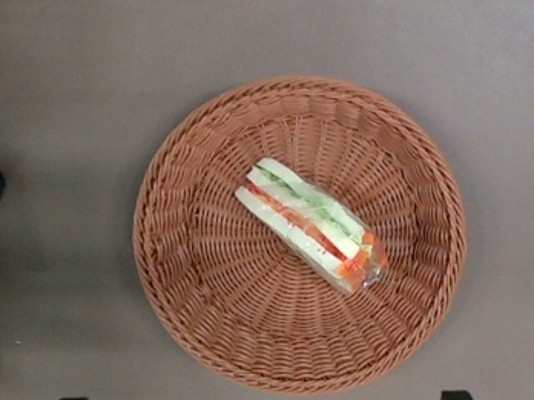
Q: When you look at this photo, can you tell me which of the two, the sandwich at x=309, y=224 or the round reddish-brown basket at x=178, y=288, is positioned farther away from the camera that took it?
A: the round reddish-brown basket
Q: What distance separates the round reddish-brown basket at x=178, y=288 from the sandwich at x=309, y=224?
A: about 15.9 cm
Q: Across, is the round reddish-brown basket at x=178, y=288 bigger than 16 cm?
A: yes
